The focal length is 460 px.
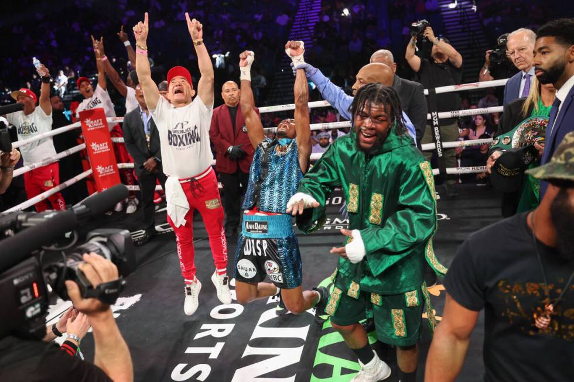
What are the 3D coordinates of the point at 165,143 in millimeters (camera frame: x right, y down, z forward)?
(-883, -345, 3367)

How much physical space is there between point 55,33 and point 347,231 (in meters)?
11.2

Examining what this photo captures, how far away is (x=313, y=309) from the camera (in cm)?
319

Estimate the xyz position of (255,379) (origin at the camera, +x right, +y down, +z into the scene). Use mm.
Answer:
(-176, 1042, 2561)

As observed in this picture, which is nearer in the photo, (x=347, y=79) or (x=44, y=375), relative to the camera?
(x=44, y=375)

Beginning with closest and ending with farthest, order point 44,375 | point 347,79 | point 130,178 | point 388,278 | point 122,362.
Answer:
1. point 44,375
2. point 122,362
3. point 388,278
4. point 130,178
5. point 347,79

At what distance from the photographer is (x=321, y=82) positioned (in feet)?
9.88

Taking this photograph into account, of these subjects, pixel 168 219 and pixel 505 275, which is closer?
pixel 505 275

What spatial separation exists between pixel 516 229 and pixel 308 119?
1767 millimetres

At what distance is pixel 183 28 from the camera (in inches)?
389

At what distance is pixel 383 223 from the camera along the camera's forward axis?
217cm

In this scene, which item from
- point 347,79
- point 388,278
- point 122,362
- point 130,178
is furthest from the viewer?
point 347,79

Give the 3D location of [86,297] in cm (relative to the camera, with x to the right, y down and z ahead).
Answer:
(-56, 30, 128)

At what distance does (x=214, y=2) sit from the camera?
10.1 meters

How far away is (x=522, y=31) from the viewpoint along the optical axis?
3.30 metres

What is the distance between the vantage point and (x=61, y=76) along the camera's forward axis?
9.55 m

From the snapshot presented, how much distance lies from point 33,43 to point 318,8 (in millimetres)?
6606

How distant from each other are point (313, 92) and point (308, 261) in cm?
403

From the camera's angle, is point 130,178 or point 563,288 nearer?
point 563,288

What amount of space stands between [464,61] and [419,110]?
195 inches

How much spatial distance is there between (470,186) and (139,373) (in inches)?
159

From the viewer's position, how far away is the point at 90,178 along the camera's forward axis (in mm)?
5480

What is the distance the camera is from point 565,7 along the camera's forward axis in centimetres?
784
